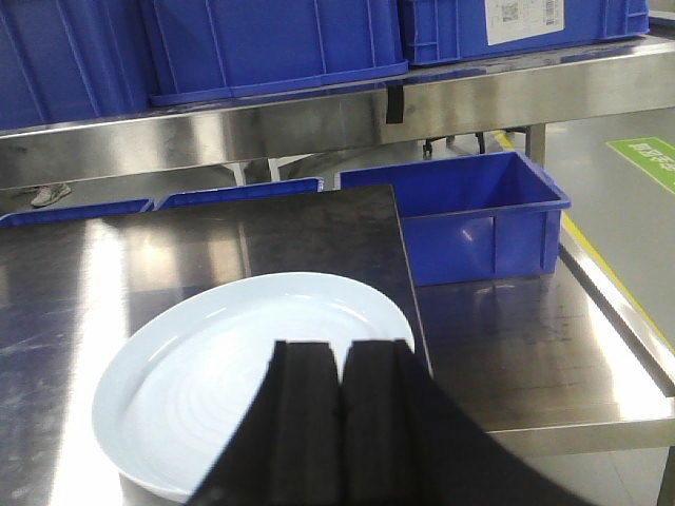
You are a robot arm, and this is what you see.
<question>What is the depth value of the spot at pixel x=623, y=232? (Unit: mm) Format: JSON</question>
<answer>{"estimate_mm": 1948}</answer>
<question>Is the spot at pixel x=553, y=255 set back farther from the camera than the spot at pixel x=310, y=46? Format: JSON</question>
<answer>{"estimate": true}</answer>
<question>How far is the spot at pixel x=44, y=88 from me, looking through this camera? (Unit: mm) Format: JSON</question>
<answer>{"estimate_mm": 594}</answer>
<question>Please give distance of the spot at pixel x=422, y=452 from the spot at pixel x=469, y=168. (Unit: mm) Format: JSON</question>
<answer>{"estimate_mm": 1256}</answer>
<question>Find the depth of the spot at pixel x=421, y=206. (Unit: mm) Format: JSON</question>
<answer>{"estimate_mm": 1310}</answer>
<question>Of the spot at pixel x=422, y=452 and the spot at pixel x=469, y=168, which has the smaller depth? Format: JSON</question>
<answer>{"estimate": "spot at pixel x=422, y=452"}</answer>
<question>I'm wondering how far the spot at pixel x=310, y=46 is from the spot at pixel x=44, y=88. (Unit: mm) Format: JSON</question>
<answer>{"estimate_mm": 308}</answer>
